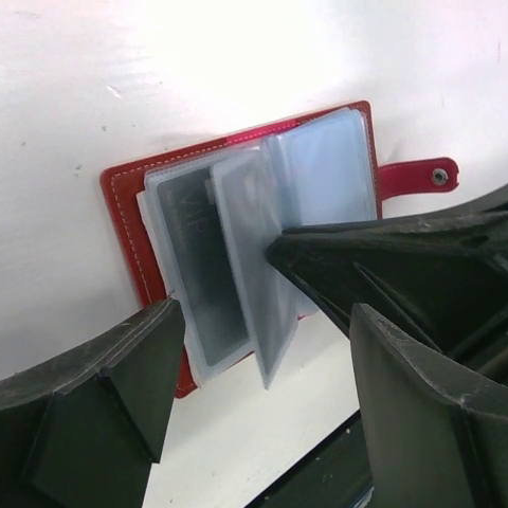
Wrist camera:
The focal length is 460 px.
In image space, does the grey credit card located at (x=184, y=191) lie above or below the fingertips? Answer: above
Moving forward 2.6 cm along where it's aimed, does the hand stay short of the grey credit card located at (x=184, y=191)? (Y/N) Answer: Y
